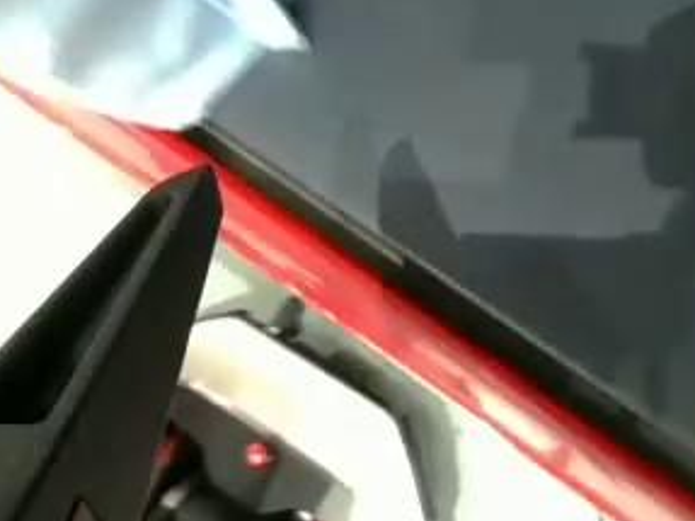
Range to the spot at (x=88, y=3)?
16.4 cm.
Depth-wise, the spot at (x=374, y=81) or the spot at (x=255, y=418): which comes first?
The spot at (x=374, y=81).
What's the camera depth reading for the spot at (x=647, y=163)?
19.6 cm.
